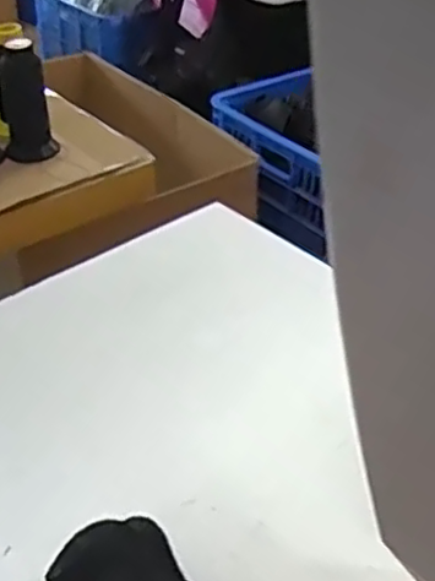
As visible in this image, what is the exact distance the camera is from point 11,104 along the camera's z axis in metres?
0.810

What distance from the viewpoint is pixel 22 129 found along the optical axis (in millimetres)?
821

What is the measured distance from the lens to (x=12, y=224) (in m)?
0.785

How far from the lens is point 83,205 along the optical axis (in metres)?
0.848

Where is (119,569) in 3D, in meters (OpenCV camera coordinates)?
(-0.054, 0.152, 0.436)

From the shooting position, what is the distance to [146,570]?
1.437 feet

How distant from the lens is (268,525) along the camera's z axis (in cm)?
51.1

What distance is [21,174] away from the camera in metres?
0.818

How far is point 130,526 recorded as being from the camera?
0.483 metres

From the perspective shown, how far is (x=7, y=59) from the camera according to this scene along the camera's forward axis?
30.95 inches
